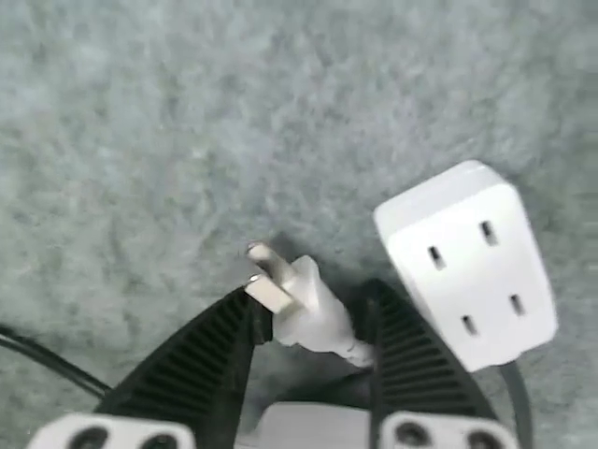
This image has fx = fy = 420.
What is the distance between the camera and point 512,60? Answer in centimetres.
9.6 centimetres
I want the one farther from the camera, point 402,416 or point 529,220.
point 529,220
Tell me how far it is between point 220,18 and the white outlet socket at 465,262. Answer in centimetres.
7.7 centimetres
